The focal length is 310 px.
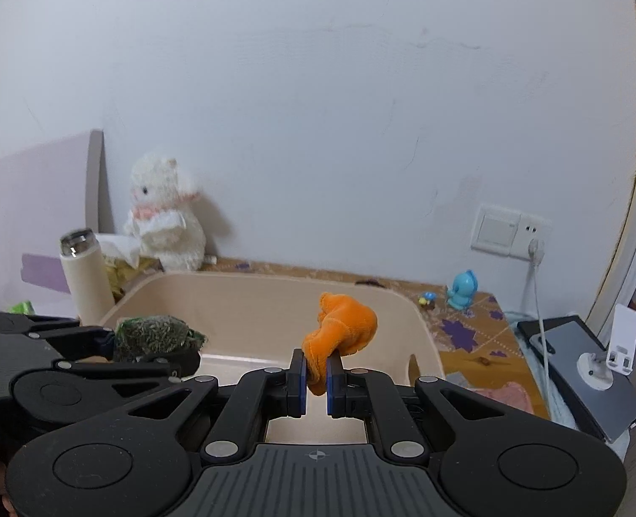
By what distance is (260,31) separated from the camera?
17.10 inches

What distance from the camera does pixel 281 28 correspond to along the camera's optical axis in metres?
0.428

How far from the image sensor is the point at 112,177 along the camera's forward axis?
58.6 cm

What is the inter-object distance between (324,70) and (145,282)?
0.417m

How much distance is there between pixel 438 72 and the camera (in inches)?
16.84

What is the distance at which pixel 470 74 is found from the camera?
417mm

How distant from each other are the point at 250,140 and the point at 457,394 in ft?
1.755

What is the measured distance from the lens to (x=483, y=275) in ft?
1.856

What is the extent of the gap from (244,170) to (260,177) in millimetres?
34

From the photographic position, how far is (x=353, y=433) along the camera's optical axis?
28.4 cm

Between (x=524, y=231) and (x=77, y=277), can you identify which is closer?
(x=77, y=277)

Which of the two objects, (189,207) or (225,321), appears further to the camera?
(189,207)

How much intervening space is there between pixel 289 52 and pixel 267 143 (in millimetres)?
169

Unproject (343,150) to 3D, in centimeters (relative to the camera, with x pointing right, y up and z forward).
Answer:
(4.3, 18.3, 51.2)

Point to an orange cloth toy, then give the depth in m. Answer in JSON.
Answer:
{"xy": [344, 326], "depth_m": 0.134}

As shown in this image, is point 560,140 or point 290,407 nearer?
point 290,407

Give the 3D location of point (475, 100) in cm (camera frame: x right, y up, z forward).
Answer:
(26.2, 27.2, 43.5)

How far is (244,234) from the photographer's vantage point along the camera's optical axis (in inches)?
23.84
